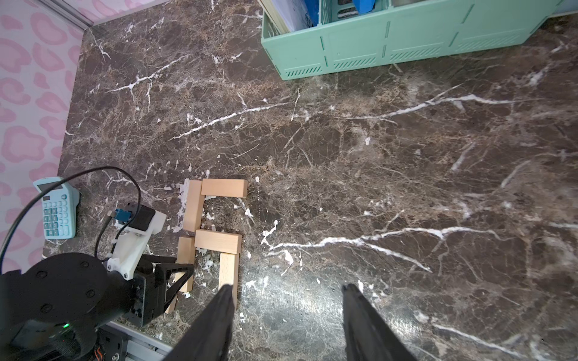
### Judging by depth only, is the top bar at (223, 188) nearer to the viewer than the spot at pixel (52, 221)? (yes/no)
Yes.

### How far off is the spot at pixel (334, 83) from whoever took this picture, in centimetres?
I'd estimate 33.6 centimetres.

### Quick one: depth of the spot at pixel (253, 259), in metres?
About 0.346 metres.

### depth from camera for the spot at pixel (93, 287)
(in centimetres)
Somewhere near 18.4 centimetres.

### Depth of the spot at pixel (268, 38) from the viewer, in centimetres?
Approximately 28.3 centimetres.

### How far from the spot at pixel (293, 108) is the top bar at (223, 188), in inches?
~7.2 inches

